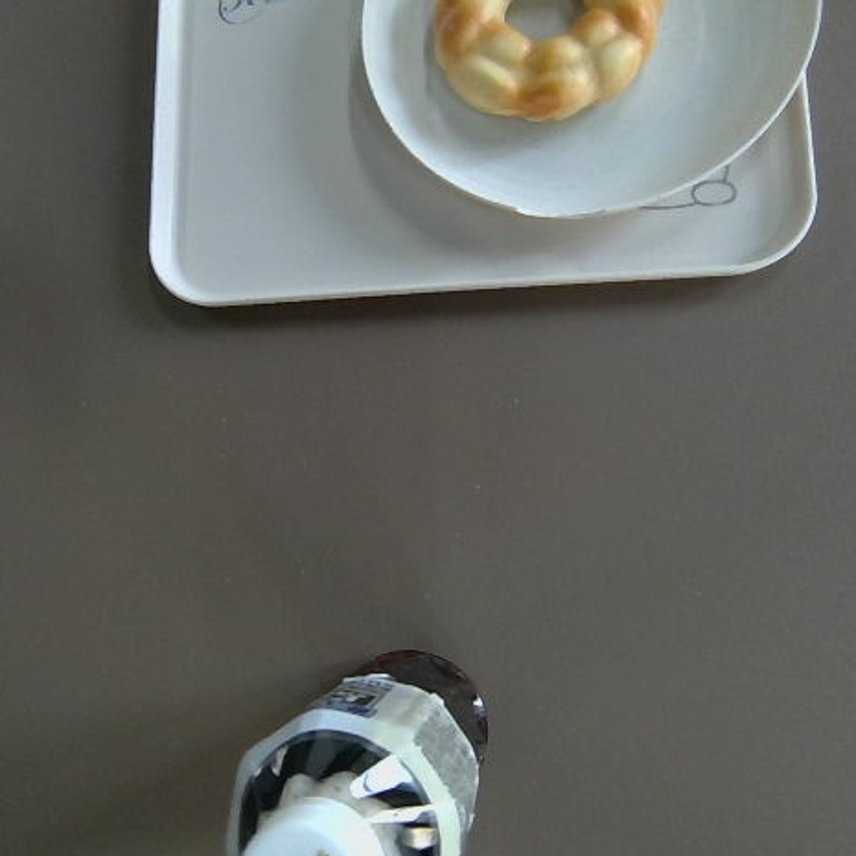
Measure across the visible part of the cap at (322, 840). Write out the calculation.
Actual size ≈ 2.8 cm
Opposite edges: (251, 840), (378, 840)
Size in the image = 378 − 251 = 127 px
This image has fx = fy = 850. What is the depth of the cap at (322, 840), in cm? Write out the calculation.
Distance from the camera = focal length × actual size ÷ size in the image = 850 × 2.8 ÷ 127 = 18.7 cm
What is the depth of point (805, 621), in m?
0.350
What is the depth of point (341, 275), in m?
0.414
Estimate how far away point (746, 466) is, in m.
0.363
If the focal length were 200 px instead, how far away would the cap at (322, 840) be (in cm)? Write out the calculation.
Distance from the camera = focal length × actual size ÷ size in the image = 200 × 2.8 ÷ 127 = 4.4 cm
